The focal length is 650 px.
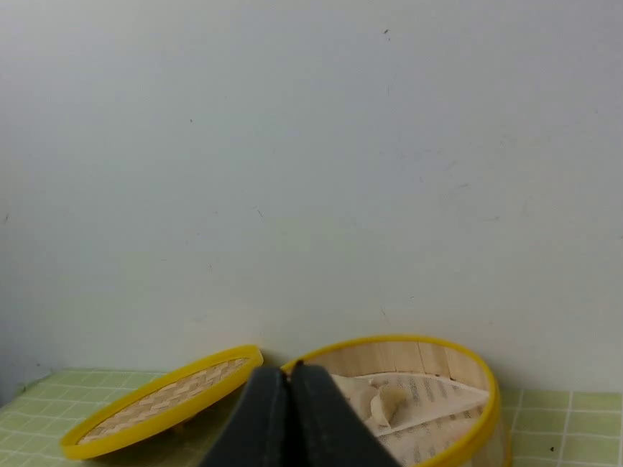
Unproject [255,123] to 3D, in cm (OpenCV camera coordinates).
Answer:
(-6.4, -12.5, 73.7)

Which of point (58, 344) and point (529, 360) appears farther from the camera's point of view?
point (58, 344)

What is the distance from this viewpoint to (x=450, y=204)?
674mm

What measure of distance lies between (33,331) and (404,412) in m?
0.709

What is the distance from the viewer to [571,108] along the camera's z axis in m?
0.592

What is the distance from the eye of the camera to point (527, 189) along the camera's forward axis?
25.00 inches

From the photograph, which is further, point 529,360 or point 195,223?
point 195,223

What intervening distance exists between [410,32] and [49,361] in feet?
2.732

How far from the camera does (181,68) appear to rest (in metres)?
0.753

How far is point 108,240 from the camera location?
92.0 cm

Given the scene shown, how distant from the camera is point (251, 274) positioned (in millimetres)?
827

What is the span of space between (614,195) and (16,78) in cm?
74.9

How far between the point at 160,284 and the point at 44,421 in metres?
0.262

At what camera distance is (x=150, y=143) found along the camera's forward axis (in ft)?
2.680

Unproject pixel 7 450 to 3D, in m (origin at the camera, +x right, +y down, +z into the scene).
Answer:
(-0.409, 0.293, 0.851)

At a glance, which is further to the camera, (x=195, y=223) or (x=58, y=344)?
(x=58, y=344)

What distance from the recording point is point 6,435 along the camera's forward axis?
89.9 cm
